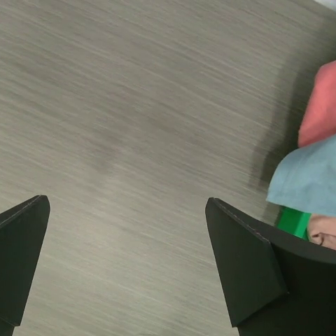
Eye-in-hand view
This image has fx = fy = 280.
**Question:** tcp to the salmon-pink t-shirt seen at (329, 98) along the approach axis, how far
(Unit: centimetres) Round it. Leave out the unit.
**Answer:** 19

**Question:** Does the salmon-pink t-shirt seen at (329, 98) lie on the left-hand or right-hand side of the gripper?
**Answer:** right

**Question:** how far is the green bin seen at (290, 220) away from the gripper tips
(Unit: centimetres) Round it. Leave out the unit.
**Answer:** 32

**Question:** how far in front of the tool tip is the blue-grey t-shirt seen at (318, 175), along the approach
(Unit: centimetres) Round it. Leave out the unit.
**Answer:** 12

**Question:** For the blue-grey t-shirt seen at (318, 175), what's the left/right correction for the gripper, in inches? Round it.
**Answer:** right: 9

